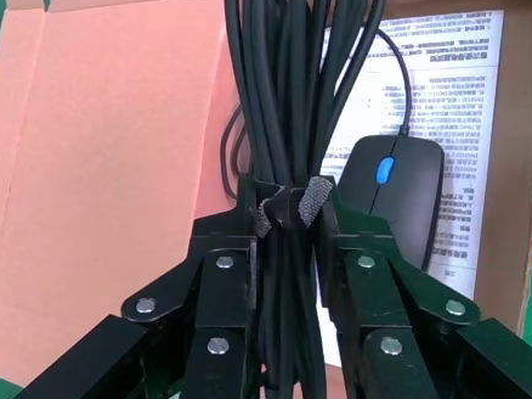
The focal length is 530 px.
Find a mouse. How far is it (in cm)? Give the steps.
Position in the image: (396, 191)
Edge pixels: (356, 143), (444, 159)
Size in pixels = √((444 − 356)² + (159 − 143)²) = 89 px
Physical size ≈ 4.9 cm
Distance = focal length × physical size ÷ size in pixels = 530 × 4.9 ÷ 89 = 29.2 cm
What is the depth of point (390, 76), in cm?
30.4
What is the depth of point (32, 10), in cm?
46.9
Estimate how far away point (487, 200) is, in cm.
27.0
